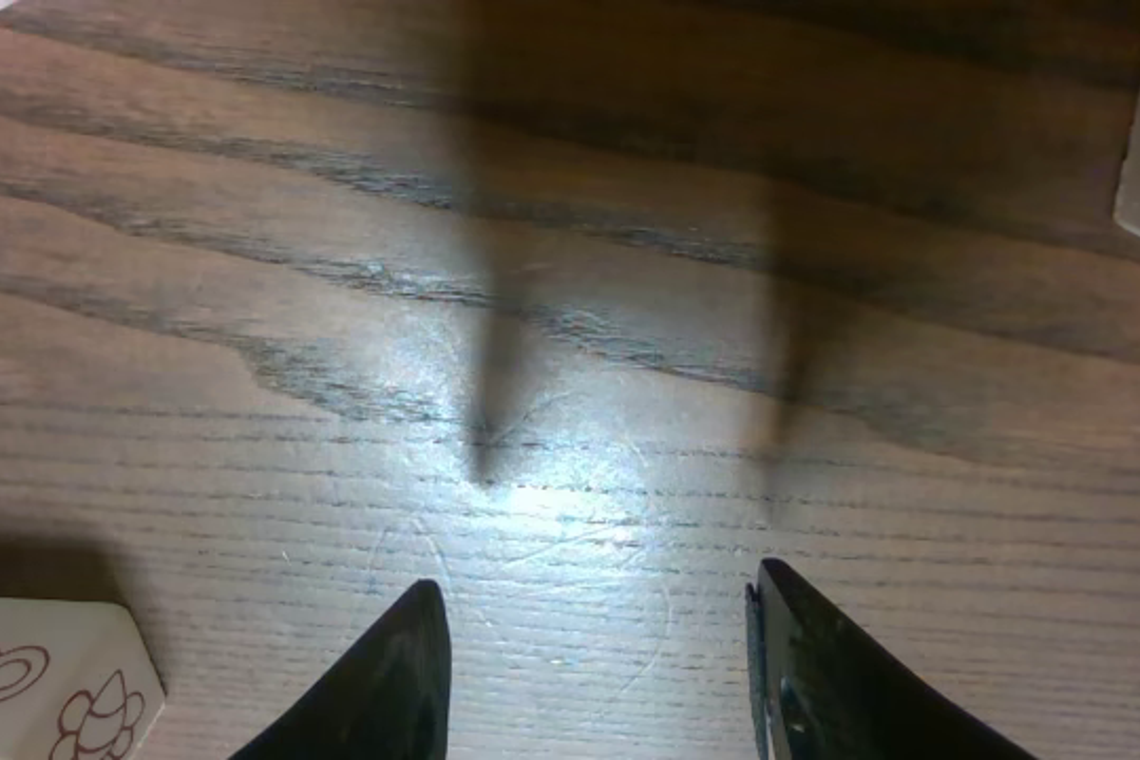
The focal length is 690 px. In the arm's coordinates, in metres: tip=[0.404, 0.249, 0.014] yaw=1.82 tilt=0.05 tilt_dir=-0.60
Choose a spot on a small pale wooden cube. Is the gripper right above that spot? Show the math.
Small pale wooden cube: at (34, 685)
Where the gripper would land: (585, 528)
Gap right in the picture ≈ -0.093 m
Gap up in the picture ≈ -0.026 m
Picture right, in the arm's axes = (cos(yaw), sin(yaw)) = (cos(1.82), sin(1.82)) = (-0.247, 0.969)
Picture up, in the arm's axes = (-sin(yaw), cos(yaw)) = (-0.969, -0.247)
Move = gap right · picture right + gap up · picture up = -0.093 · (-0.247, 0.969) + (-0.026) · (-0.969, -0.247) = (0.048, -0.084) m
New position = tip + move = (0.404, 0.249) + (0.048, -0.084) = (0.452, 0.165) m
Length of the move = √(0.048² + (-0.084)²) = 0.097 m
Lined up (within 0.02 m)? 0.097 ≥ 0.02, so no
